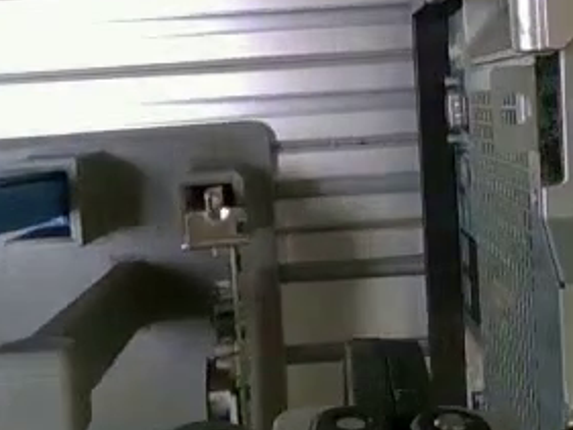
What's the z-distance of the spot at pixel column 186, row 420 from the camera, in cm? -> About 39 centimetres
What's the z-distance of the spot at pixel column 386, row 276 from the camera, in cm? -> About 39 centimetres
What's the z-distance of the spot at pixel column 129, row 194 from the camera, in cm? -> About 38 centimetres
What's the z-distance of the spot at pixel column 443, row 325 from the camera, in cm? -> About 37 centimetres
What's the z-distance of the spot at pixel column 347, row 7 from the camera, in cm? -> About 37 centimetres
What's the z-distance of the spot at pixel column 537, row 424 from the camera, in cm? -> About 25 centimetres
